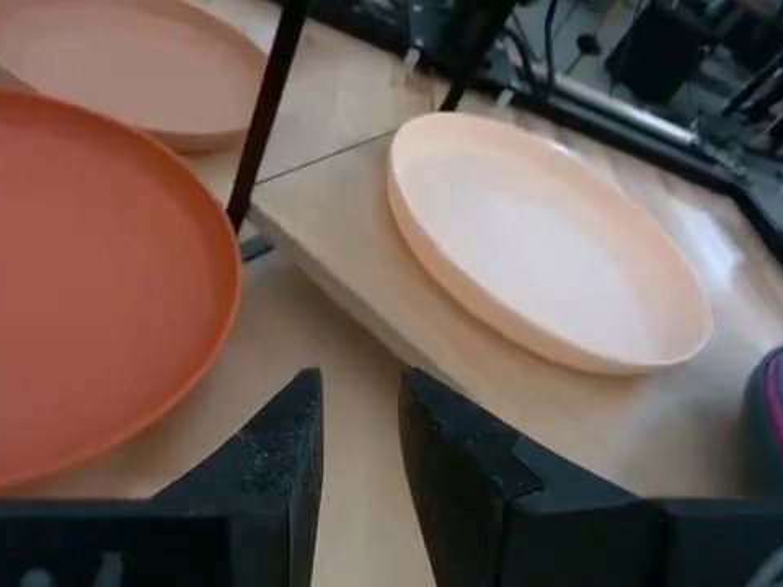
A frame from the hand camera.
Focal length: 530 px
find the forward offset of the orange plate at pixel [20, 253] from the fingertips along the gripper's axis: 115 millimetres
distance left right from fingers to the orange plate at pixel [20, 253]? Left by 134 millimetres
